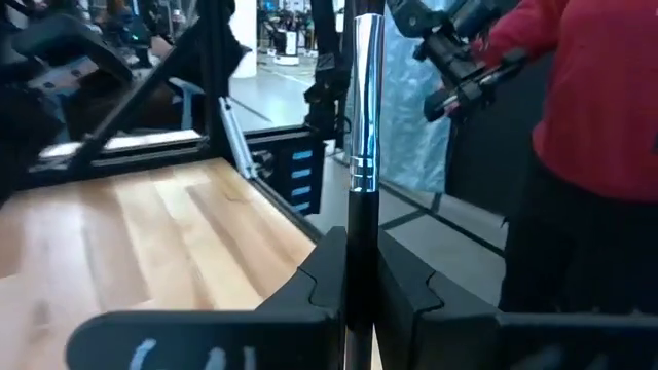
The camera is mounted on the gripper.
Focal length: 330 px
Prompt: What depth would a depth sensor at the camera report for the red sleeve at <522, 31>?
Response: 22.4 inches

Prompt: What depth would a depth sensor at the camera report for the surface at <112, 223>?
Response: 16.3 inches

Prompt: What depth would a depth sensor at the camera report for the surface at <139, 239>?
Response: 15.3 inches

